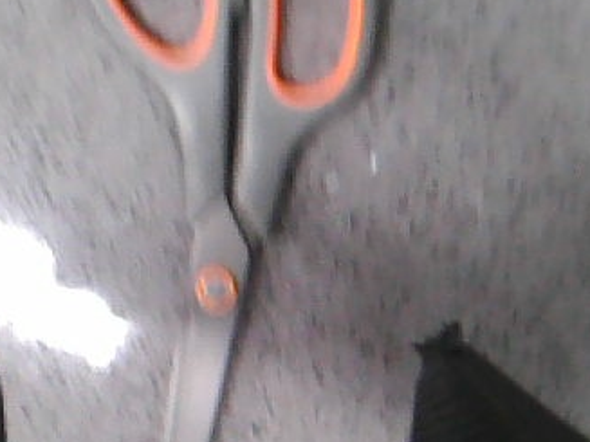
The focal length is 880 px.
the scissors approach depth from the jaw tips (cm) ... 12
